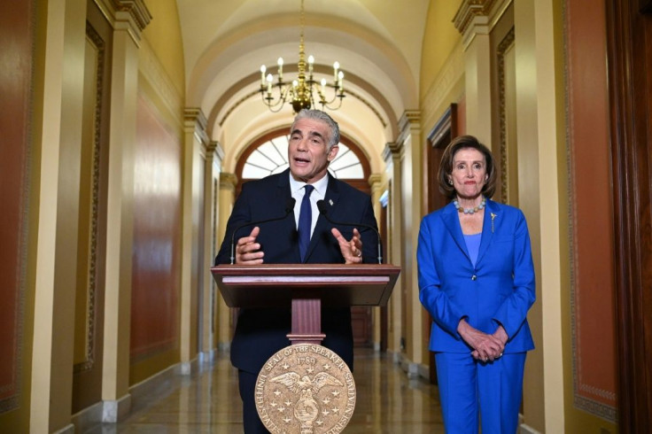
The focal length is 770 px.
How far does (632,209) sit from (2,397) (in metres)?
3.53

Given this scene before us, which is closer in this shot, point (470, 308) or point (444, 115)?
point (470, 308)

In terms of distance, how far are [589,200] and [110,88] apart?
431cm

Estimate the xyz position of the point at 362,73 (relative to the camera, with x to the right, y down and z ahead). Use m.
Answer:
(0.63, -2.43, 13.04)

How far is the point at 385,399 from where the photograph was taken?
7.75 m

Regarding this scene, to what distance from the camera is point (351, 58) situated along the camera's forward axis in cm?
1252

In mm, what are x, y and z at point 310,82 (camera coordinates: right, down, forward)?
(-199, -1727, 9859)

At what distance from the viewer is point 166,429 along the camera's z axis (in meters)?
6.01

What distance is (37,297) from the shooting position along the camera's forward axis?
475 centimetres

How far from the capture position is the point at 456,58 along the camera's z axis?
26.4ft

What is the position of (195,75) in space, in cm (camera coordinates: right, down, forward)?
(-187, -202, 1095)

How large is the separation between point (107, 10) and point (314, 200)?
15.5ft

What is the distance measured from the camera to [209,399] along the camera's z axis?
7.75m

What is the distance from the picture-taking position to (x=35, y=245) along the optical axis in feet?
15.7

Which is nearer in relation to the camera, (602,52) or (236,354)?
(236,354)

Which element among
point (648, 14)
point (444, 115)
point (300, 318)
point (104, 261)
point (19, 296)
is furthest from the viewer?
point (444, 115)

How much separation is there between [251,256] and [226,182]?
14211mm

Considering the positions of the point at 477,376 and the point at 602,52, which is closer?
the point at 477,376

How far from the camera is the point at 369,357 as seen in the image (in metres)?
14.0

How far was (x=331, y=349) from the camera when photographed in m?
2.47

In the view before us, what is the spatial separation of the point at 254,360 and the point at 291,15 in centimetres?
937

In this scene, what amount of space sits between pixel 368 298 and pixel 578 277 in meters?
2.40

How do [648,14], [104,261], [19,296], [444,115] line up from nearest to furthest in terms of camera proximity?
[648,14]
[19,296]
[104,261]
[444,115]
